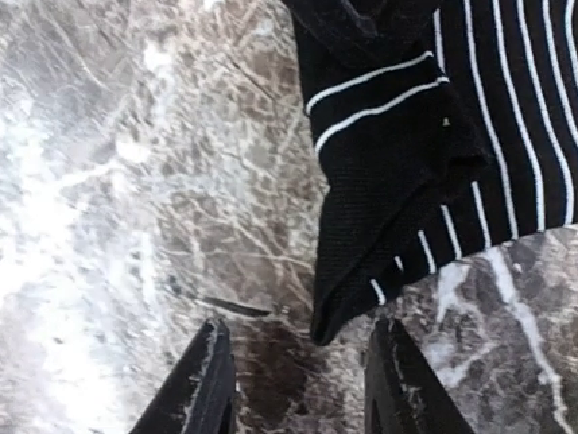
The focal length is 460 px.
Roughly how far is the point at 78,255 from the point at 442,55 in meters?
0.112

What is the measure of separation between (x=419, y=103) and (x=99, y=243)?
0.088m

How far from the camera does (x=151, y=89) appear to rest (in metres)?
0.112

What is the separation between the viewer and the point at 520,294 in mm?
127

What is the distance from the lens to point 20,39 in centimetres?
10.7

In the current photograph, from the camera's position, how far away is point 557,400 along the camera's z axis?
0.423 ft

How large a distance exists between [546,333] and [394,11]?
0.354ft

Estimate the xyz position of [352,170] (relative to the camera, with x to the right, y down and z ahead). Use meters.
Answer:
(0.015, -0.011, 0.108)

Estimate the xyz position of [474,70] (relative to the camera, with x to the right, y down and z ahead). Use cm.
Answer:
(5.5, -4.2, 12.3)

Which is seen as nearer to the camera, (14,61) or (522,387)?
(14,61)

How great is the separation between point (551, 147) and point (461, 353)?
2.68 inches

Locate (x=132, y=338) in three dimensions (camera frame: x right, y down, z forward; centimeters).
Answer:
(-3.9, 3.1, 11.0)

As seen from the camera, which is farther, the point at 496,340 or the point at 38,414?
the point at 496,340

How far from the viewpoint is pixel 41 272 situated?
0.107 meters

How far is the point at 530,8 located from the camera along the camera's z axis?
0.413ft

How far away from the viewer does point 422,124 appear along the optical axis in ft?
0.360

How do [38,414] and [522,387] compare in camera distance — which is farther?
[522,387]

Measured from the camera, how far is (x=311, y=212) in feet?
0.387

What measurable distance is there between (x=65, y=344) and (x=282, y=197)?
0.069 meters

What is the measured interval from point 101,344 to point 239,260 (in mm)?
42

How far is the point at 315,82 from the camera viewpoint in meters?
0.112
